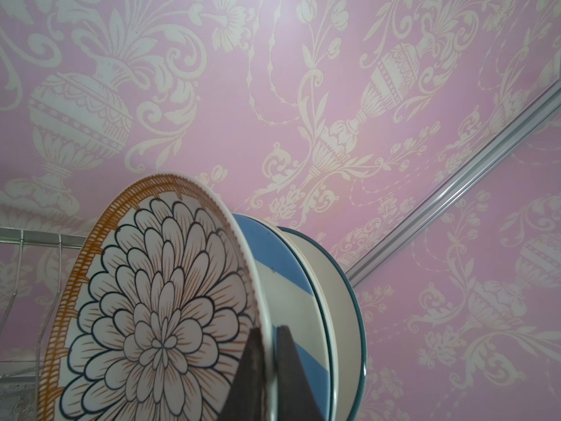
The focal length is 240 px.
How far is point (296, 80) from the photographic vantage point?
29.2cm

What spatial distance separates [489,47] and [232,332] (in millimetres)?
529

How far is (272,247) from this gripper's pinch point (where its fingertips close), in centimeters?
7.5

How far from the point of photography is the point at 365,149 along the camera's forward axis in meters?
0.405

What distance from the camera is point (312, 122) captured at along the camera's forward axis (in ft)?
1.100

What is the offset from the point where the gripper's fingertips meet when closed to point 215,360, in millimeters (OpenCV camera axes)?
(-30, 29, 34)

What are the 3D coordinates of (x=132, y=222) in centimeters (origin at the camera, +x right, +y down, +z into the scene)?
(-10.9, 0.8, 16.8)

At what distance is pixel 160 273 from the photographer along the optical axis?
0.158 metres

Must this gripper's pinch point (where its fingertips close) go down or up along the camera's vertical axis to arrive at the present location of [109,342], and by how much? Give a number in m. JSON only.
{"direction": "down", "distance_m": 0.043}

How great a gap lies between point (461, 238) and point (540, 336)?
7.19 inches

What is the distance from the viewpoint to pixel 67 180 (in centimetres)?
25.0

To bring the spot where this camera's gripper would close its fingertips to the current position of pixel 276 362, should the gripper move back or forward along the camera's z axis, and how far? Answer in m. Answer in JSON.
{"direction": "back", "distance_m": 0.025}

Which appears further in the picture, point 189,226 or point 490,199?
point 490,199

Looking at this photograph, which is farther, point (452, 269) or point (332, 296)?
point (452, 269)

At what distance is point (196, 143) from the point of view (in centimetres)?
28.6

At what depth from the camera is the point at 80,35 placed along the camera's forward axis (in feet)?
0.633

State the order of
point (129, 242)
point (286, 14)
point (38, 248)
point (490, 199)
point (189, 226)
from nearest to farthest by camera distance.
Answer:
point (189, 226), point (129, 242), point (286, 14), point (38, 248), point (490, 199)

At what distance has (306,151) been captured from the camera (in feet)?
1.177

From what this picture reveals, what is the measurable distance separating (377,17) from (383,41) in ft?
0.094

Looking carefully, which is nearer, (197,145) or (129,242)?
(129,242)

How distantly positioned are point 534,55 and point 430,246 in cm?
36.7

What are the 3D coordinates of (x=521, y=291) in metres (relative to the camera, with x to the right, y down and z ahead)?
(0.428, 0.134, 0.448)

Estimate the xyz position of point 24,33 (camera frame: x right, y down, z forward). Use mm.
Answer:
(-210, -135, 179)

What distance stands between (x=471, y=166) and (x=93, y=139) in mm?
677

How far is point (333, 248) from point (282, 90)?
1.164 ft

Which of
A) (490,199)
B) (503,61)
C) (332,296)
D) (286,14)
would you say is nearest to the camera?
(332,296)

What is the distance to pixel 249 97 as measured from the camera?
0.919ft
